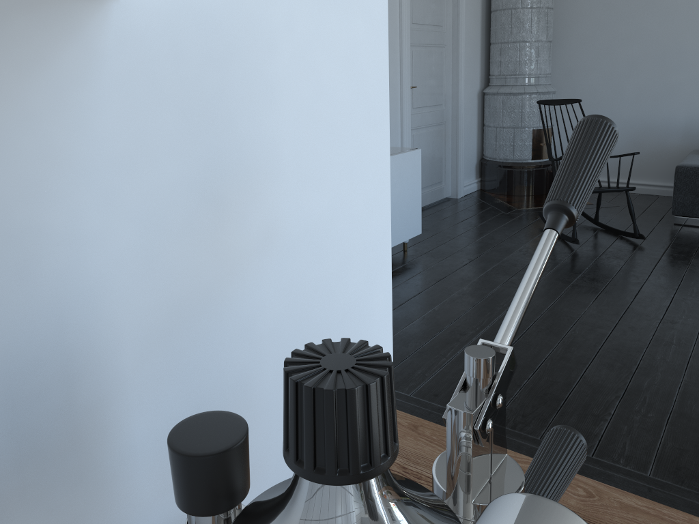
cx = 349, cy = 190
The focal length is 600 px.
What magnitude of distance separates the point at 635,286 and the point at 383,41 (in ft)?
11.1

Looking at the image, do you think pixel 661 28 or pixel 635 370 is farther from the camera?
pixel 661 28

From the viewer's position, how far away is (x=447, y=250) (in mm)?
4297

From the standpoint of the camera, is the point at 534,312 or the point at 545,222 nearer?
the point at 534,312

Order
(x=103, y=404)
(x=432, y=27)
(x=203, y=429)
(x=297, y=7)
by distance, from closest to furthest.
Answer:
1. (x=203, y=429)
2. (x=103, y=404)
3. (x=297, y=7)
4. (x=432, y=27)

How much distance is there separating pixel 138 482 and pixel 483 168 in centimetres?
606

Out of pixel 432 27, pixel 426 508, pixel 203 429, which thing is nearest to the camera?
pixel 426 508

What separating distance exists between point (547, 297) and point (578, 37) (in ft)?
12.0

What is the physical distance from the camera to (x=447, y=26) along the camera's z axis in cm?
562

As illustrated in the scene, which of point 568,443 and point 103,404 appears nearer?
point 568,443

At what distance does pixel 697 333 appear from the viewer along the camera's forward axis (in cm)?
287

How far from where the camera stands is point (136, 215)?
411mm

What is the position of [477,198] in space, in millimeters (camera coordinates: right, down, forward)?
(1268, 84, 5956)

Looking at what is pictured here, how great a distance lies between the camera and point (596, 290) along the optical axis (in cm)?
345

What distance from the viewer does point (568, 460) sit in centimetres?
36

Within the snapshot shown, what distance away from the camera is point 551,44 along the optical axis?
5968 millimetres

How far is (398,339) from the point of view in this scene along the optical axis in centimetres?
290

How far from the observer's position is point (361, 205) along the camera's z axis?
0.63 metres

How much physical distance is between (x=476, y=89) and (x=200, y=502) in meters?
6.20

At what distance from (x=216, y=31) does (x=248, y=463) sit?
33cm

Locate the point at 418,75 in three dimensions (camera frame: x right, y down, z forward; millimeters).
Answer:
(601, -1008, 5269)

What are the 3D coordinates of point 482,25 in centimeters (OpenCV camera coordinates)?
(135, -168, 612)

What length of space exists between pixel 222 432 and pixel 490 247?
14.0 feet
